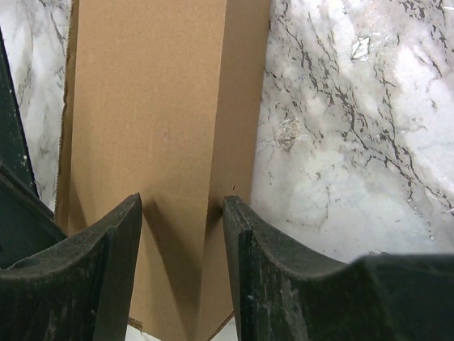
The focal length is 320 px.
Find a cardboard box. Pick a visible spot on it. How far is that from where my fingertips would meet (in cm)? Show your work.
Where the fingertips would meet: pixel (181, 201), depth ≈ 14.9 cm
Cardboard box: pixel (168, 39), depth ≈ 14.3 cm
Forward = object depth - fingertip depth = 14.3 - 14.9 = -0.6 cm
Right of the fingertips ≈ -0.6 cm
Down from the fingertips ≈ -7.3 cm
Distance = √(forward² + right² + down²) = √((-0.6)² + (-0.6)² + (-7.3)²) = 7.3 cm
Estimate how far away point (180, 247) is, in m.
0.145
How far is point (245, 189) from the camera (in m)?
0.174
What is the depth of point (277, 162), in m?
0.174
